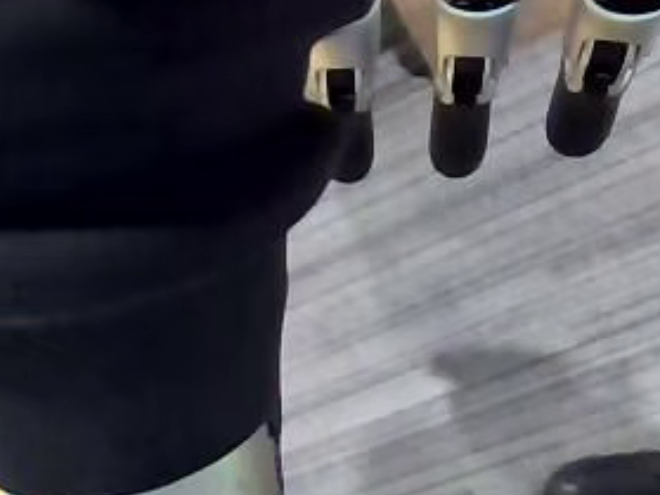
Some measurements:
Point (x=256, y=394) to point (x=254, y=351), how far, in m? Around 0.005 m, point to point.
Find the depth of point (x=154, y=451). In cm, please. Roughly 6.1 cm from the viewpoint.
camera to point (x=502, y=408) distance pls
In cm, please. 58.9 cm, roughly.
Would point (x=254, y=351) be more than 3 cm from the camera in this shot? yes
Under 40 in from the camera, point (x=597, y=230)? yes
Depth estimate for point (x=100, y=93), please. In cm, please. 5.0 cm.
